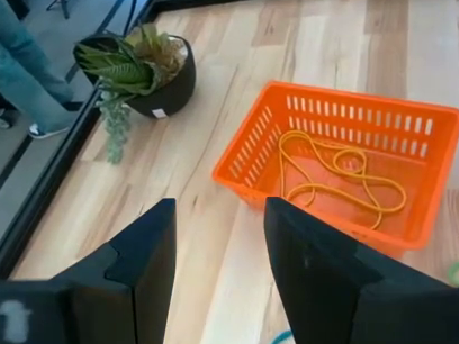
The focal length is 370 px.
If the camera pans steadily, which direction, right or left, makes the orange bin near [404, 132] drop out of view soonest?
left
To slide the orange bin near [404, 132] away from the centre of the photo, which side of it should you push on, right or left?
left
